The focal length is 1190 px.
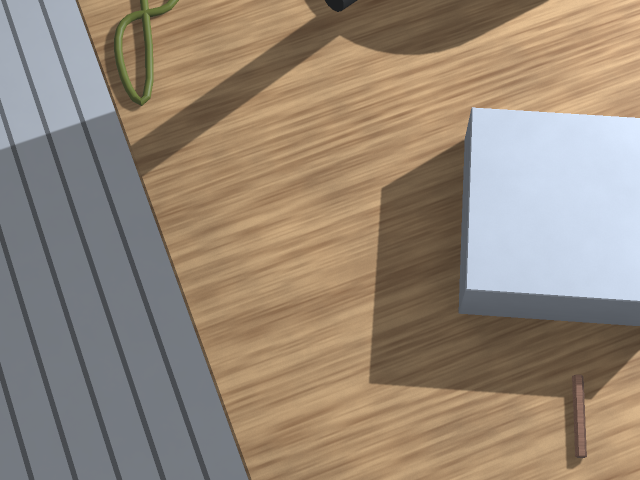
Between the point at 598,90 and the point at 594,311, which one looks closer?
the point at 594,311

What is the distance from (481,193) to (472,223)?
0.024 meters

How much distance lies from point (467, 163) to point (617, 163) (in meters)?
0.108

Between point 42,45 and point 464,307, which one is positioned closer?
point 464,307

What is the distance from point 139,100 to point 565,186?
335 millimetres

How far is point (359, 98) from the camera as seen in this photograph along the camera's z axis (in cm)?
93.6

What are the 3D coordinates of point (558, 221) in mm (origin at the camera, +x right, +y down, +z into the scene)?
(169, -13, 839)

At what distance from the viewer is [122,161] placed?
5.893 feet

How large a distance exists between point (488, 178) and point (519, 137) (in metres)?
0.041

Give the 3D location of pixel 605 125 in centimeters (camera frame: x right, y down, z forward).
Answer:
(20.9, -8.4, 86.7)

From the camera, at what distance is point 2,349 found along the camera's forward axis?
168.5cm

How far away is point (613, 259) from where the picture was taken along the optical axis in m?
0.827

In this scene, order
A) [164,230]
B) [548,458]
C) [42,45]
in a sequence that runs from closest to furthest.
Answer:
[548,458]
[164,230]
[42,45]

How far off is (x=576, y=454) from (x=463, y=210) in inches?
7.68

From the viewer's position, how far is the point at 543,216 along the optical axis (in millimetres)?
840

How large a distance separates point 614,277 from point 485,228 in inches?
3.74

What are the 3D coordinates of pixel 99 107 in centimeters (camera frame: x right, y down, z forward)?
(-34.0, -20.5, 183.2)

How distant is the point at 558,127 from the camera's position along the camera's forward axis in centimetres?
86.7

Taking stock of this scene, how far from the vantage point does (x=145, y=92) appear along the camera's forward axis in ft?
3.062

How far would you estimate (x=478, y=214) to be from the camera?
0.841 metres

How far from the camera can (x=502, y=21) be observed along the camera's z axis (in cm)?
96.2

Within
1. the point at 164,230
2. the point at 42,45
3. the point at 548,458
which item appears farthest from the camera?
the point at 42,45
